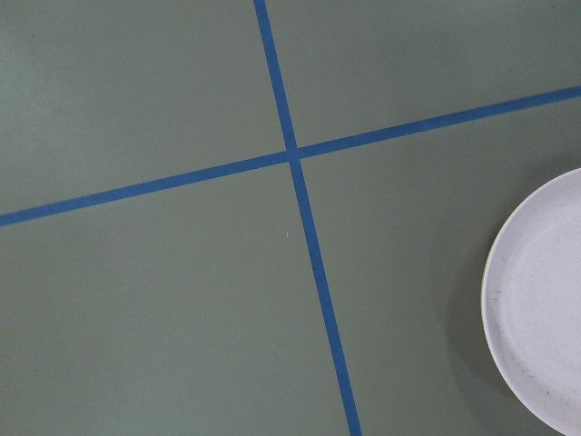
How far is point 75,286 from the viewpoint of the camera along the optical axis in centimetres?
37.8

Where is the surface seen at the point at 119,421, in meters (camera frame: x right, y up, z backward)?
(-0.151, -0.178, -0.372)

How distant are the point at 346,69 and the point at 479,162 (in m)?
0.145

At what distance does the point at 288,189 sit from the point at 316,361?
0.154m

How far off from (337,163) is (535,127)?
0.588ft

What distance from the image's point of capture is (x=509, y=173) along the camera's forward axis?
37.6 centimetres

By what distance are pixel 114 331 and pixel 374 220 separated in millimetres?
251

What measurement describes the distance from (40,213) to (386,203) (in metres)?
0.311

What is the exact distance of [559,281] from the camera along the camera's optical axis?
0.366 meters

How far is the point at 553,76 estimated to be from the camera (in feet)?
1.235

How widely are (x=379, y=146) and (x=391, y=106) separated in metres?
0.038

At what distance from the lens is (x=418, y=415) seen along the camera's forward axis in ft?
1.206

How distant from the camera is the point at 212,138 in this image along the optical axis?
0.381 meters

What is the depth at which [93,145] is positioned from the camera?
0.383 metres

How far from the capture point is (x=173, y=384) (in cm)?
37.2

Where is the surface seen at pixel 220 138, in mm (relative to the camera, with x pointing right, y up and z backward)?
(-64, 74, -381)

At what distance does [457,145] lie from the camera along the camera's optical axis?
14.82 inches

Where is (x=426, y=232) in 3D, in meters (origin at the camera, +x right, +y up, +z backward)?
(0.120, -0.011, -0.375)
